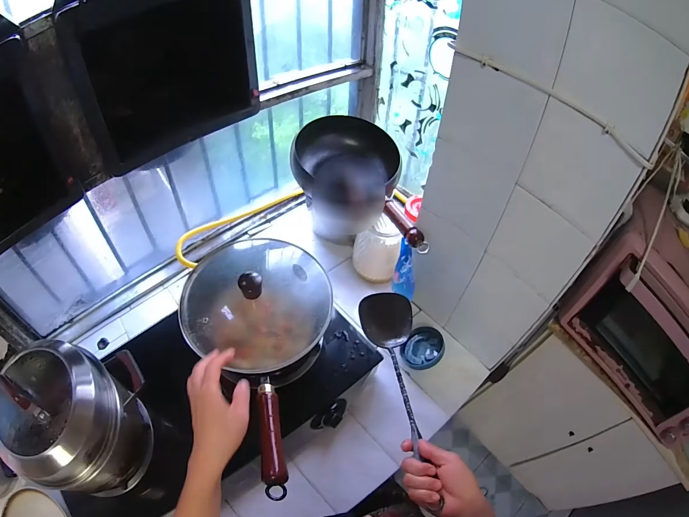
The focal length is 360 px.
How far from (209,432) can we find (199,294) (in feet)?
0.938

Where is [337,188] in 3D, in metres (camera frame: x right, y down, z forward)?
(-0.015, -0.171, 0.870)

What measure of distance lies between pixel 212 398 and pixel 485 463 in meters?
1.208

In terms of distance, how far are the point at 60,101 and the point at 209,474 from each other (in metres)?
0.596

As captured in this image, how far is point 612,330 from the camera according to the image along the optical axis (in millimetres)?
586

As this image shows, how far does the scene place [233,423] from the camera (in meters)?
0.362

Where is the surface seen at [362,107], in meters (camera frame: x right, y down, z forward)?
(0.061, -0.427, 0.954)

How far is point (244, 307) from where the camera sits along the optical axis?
60.5 centimetres

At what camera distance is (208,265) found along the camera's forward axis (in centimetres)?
59.7

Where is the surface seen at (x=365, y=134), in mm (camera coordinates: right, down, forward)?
(57, -307, 855)

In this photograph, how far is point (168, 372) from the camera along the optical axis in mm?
710

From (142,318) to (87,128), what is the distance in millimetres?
470

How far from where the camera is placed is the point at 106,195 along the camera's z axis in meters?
5.356

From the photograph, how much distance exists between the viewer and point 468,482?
1.144 feet

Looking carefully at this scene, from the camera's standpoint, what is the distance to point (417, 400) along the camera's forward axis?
2.250 ft

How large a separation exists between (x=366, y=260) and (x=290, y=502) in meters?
0.537

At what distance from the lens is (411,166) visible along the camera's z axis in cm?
100.0

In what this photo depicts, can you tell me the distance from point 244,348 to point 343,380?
19.2 cm
